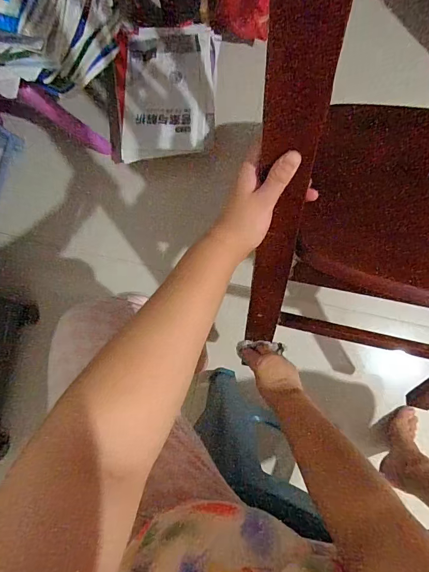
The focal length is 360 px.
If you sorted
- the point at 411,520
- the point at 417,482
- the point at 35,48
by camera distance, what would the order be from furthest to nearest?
the point at 417,482, the point at 35,48, the point at 411,520

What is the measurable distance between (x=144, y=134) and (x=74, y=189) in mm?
263

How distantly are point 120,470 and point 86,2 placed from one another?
0.784 meters

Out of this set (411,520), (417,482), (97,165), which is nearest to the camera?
(411,520)

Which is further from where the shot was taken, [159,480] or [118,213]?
[118,213]

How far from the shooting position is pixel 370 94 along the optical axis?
1116 mm

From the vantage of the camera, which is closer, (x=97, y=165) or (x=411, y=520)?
(x=411, y=520)

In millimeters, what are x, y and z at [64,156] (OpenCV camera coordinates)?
(-402, -347, 958)

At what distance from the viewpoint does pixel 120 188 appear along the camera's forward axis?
38.94 inches

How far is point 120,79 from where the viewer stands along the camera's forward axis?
89.1 cm

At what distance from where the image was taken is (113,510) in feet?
0.815

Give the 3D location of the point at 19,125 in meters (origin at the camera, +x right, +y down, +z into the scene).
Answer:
(-0.496, -0.409, 0.909)

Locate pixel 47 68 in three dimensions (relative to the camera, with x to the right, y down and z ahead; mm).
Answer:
(-310, -405, 662)

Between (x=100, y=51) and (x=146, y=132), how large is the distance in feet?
0.657

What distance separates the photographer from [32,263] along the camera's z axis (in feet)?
3.261

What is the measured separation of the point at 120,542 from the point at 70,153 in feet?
3.088

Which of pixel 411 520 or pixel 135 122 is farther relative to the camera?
pixel 135 122

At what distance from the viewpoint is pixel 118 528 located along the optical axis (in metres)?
0.250

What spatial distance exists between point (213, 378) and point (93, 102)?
2.585 ft

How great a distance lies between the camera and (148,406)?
0.292 metres

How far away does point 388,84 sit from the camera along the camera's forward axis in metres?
1.062

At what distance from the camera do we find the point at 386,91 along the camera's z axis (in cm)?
107.9

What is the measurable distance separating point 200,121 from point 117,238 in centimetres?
39.0
